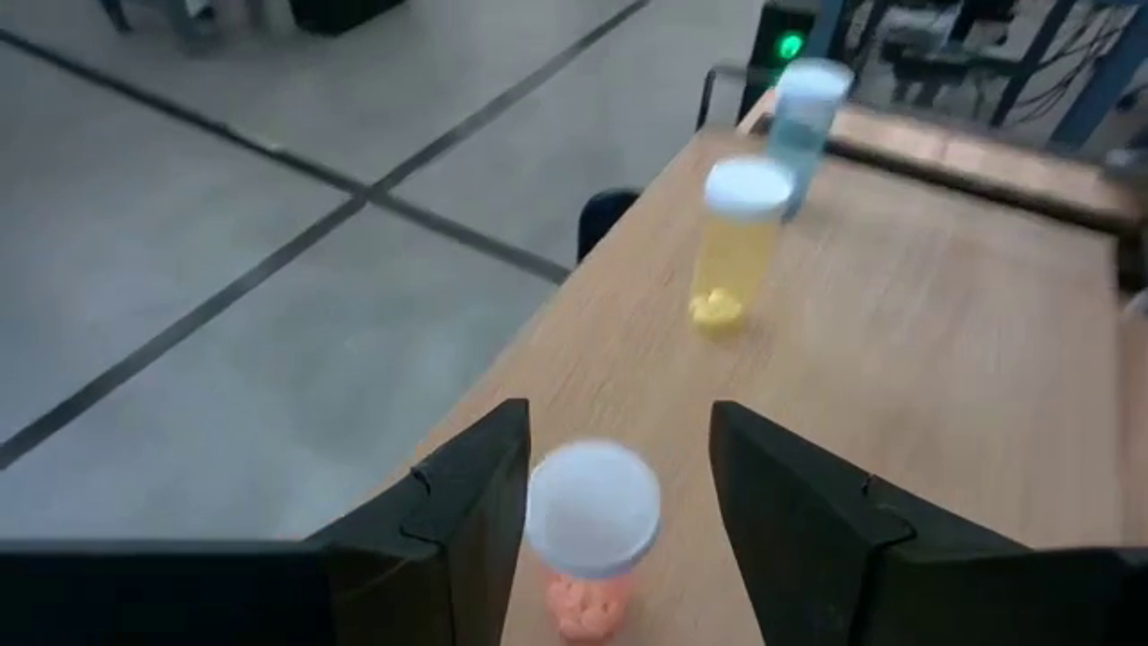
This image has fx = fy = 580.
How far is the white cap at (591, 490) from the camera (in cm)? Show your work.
Actual span: about 2.6 cm
Endpoints: (591, 440), (591, 578)
Span in the image = 578 - 440 = 138 px
Distance = focal length * actual span / span in the image = 580 * 2.6 / 138 = 10.9 cm
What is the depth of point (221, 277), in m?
1.621
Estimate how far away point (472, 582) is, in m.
0.066
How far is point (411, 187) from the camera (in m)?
1.897
